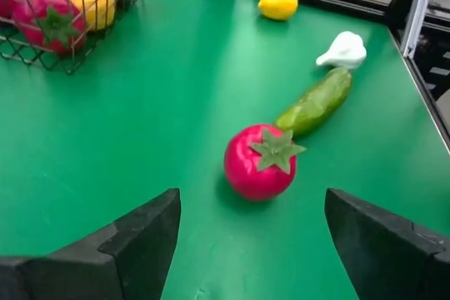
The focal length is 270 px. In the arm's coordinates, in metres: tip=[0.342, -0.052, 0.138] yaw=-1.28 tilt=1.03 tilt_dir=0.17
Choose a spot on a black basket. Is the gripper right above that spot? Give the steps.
Black basket: pixel (39, 44)
Going straight down, the gripper lands at: (208, 282)
Gap right in the picture ≈ -0.222 m
Gap up in the picture ≈ 0.248 m
Picture right, in the arm's axes = (cos(yaw), sin(yaw)) = (cos(-1.28), sin(-1.28)) = (0.287, -0.958)
Picture up, in the arm's axes = (-sin(yaw), cos(yaw)) = (0.958, 0.287)
Move = gap right × picture right + gap up × picture up = -0.222 × (0.287, -0.958) + 0.248 × (0.958, 0.287) = (0.174, 0.284) m
Target = tip + move = (0.342, -0.052) + (0.174, 0.284) = (0.516, 0.232) m
Distance to move = √(0.174² + 0.284²) = 0.333 m
Lined up (within 0.02 m)? 0.333 ≥ 0.02, so no
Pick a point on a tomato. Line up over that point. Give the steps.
Tomato: pixel (262, 151)
Going straight down, the gripper lands at: (208, 282)
Gap right in the picture ≈ 0.032 m
Gap up in the picture ≈ 0.091 m
Picture right, in the arm's axes = (cos(yaw), sin(yaw)) = (cos(-1.28), sin(-1.28)) = (0.287, -0.958)
Picture up, in the arm's axes = (-sin(yaw), cos(yaw)) = (0.958, 0.287)
Move = gap right × picture right + gap up × picture up = 0.032 × (0.287, -0.958) + 0.091 × (0.958, 0.287) = (0.096, -0.005) m
Target = tip + move = (0.342, -0.052) + (0.096, -0.005) = (0.438, -0.057) m
Distance to move = √(0.096² + (-0.005)²) = 0.096 m
Lined up before moving (within 0.02 m)? 0.096 ≥ 0.02, so no
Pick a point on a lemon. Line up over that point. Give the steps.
Lemon: pixel (106, 17)
Going straight down, the gripper lands at: (208, 282)
Gap right in the picture ≈ -0.164 m
Gap up in the picture ≈ 0.320 m
Picture right, in the arm's axes = (cos(yaw), sin(yaw)) = (cos(-1.28), sin(-1.28)) = (0.287, -0.958)
Picture up, in the arm's axes = (-sin(yaw), cos(yaw)) = (0.958, 0.287)
Move = gap right × picture right + gap up × picture up = -0.164 × (0.287, -0.958) + 0.320 × (0.958, 0.287) = (0.259, 0.249) m
Target = tip + move = (0.342, -0.052) + (0.259, 0.249) = (0.601, 0.197) m
Distance to move = √(0.259² + 0.249²) = 0.359 m
Lined up before moving (within 0.02 m)? 0.359 ≥ 0.02, so no
